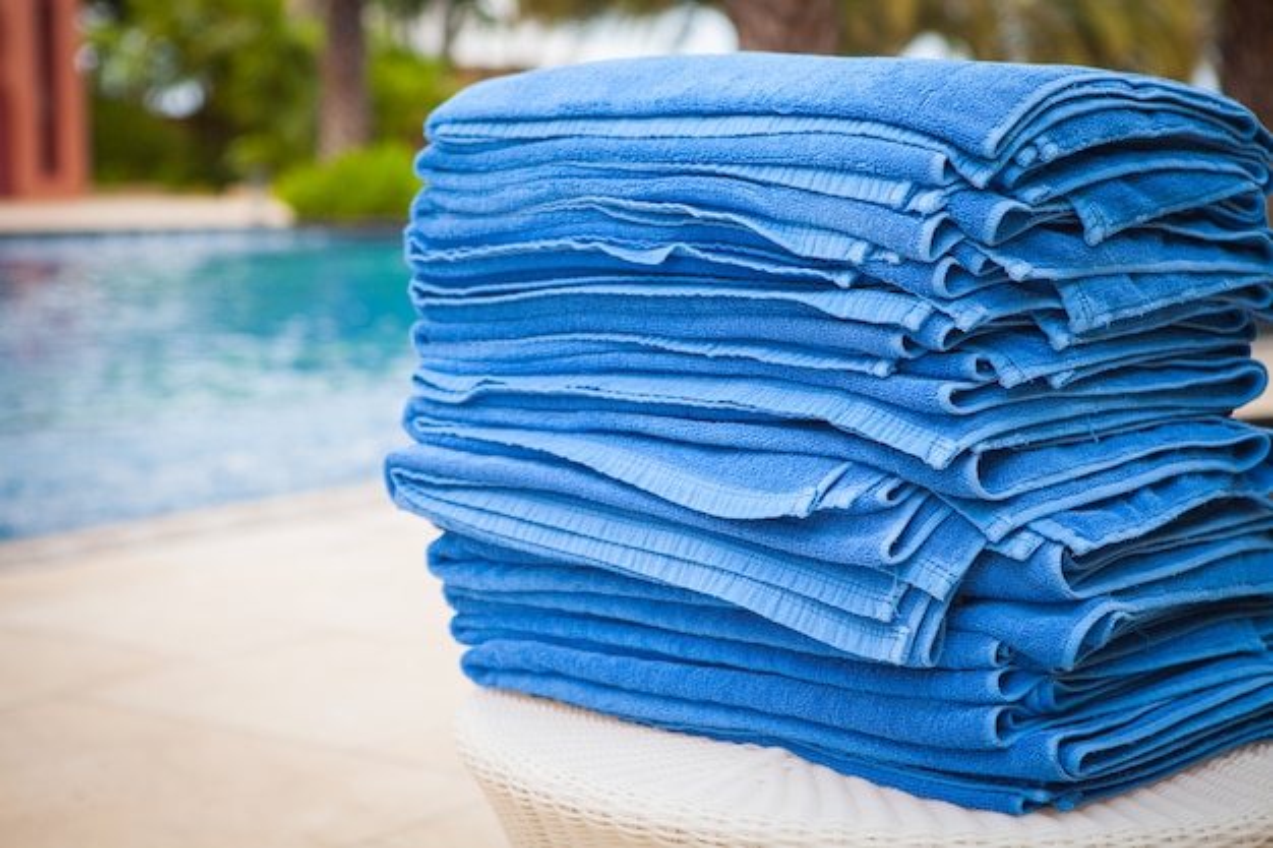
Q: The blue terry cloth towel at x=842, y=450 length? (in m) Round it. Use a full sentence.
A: The true length of the blue terry cloth towel at x=842, y=450, not its pixel size, is 0.5 m.
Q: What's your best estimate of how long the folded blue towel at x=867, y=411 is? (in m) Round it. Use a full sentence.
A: The maximum extent of the folded blue towel at x=867, y=411 is roughly 0.5 m.
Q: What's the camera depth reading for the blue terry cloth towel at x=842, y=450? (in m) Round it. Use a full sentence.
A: Looking through the camera, the blue terry cloth towel at x=842, y=450 is about 1.4 m away.
